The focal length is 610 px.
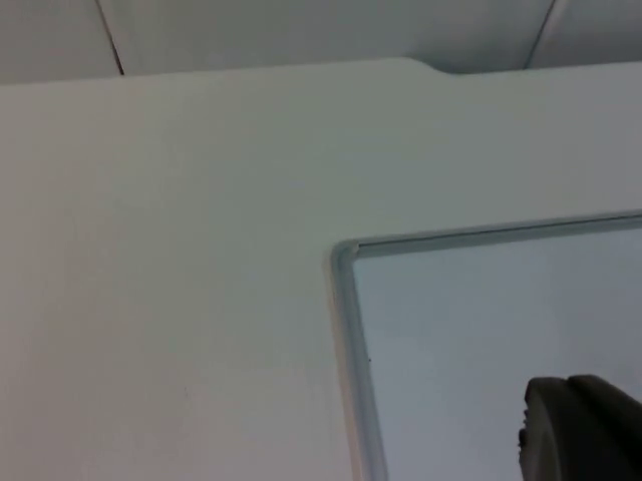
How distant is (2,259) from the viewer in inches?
18.45

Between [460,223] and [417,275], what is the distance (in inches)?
2.42

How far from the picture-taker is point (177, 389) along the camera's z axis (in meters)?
0.43

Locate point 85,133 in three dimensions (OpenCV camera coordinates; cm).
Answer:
(-20.5, -10.1, 53.1)

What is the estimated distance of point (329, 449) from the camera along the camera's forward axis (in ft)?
1.35

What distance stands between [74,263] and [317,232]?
18.7 centimetres

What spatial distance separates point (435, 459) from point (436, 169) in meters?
0.24

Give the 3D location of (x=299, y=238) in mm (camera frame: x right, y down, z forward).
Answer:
(-20, -10, 491)

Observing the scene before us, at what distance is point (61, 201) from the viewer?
0.50 m

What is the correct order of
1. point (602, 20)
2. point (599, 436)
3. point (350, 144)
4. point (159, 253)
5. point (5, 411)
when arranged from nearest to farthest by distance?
1. point (599, 436)
2. point (5, 411)
3. point (159, 253)
4. point (350, 144)
5. point (602, 20)

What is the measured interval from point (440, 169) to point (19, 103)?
372 mm

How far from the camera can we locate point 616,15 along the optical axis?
0.61 m

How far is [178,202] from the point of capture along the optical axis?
0.50 m

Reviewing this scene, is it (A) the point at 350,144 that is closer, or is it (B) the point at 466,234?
(B) the point at 466,234

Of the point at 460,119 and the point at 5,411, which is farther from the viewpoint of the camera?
the point at 460,119

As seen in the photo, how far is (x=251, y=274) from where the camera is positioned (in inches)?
18.64

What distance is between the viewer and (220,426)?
0.42 metres

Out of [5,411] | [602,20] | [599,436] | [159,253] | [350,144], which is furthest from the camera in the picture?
[602,20]

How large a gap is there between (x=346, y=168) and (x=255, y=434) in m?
0.23

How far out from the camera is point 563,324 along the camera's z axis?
463 mm

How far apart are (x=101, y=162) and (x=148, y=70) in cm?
11.1

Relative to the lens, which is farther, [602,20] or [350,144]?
[602,20]

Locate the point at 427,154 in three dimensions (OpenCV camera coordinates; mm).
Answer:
(90, -85, 539)
